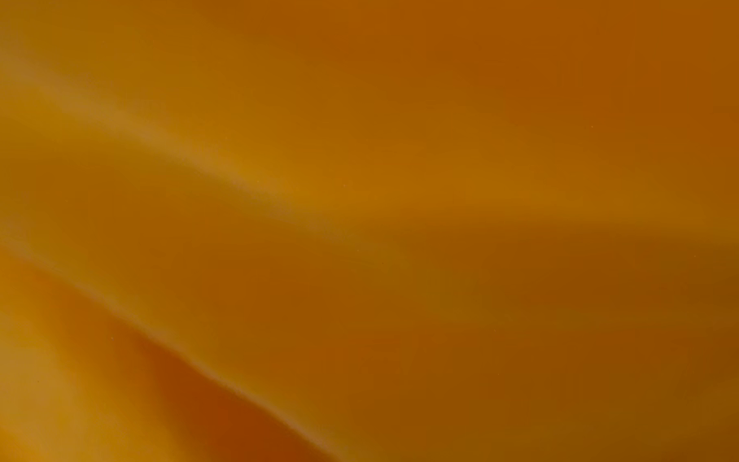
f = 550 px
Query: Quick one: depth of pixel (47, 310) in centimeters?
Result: 10.2
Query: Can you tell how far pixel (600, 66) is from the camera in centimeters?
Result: 7.1
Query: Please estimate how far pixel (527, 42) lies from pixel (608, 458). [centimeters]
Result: 6.0
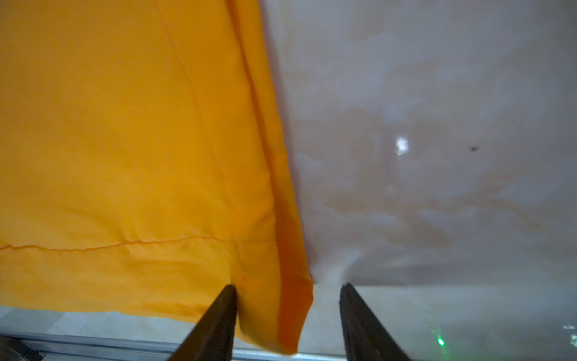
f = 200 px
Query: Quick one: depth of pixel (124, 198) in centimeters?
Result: 9.0
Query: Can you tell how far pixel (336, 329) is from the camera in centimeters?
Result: 12.0
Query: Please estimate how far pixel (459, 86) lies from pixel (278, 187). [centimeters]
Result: 5.9
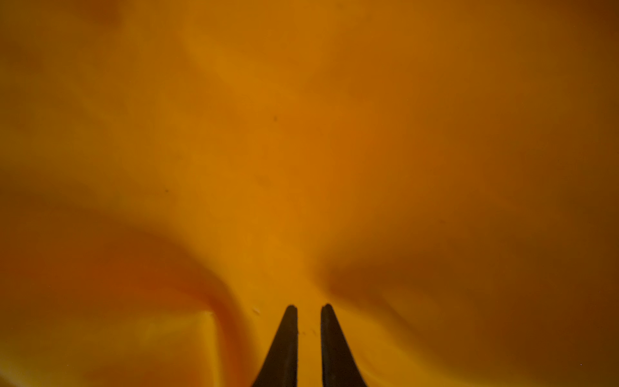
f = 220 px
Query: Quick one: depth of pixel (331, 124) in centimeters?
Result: 9.6
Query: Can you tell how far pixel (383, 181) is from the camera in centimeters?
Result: 9.4
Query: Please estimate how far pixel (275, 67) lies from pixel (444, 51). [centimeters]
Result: 6.9
